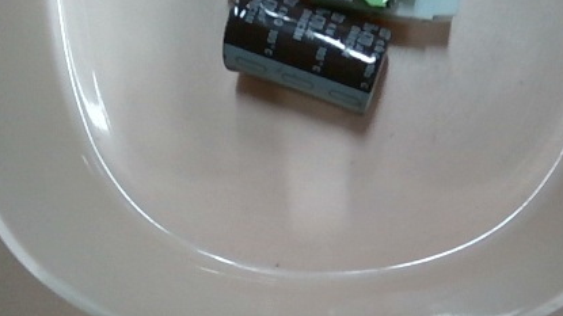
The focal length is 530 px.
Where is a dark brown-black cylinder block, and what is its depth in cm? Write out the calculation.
Location: (305, 54)
Edges: (226, 19), (381, 71)
Apparent size = √((381 − 226)² + (71 − 19)²) = 163 px
Physical size ≈ 5.7 cm
Distance from the camera = focal length × physical size / apparent size = 530 × 5.7 / 163 = 18.5 cm
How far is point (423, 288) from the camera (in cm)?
17.6
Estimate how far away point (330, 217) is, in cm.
19.8
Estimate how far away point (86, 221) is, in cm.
17.2
